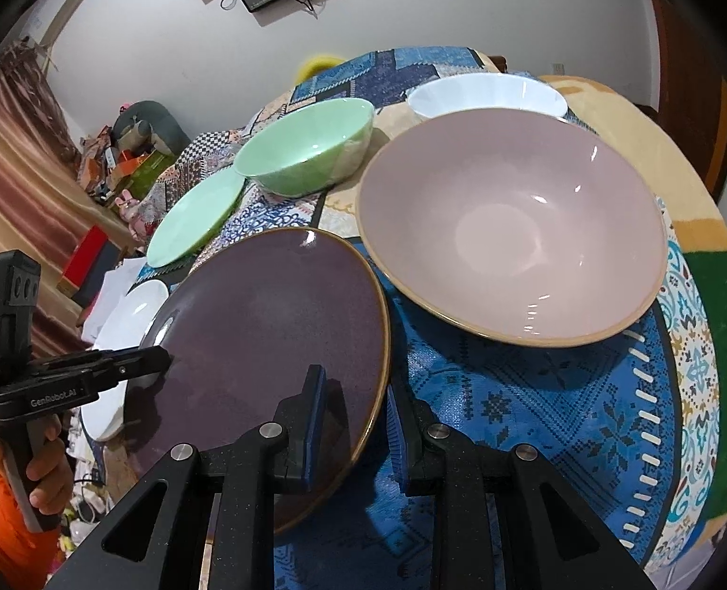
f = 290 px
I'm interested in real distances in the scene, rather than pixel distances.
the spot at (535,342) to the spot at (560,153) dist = 14 centimetres.
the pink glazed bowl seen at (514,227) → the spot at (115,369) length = 27 centimetres.
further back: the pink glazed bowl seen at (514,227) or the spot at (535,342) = The pink glazed bowl seen at (514,227).
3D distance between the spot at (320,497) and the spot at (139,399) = 16 centimetres.
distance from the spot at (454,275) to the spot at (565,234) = 8 centimetres.
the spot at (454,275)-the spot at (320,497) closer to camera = The spot at (320,497).
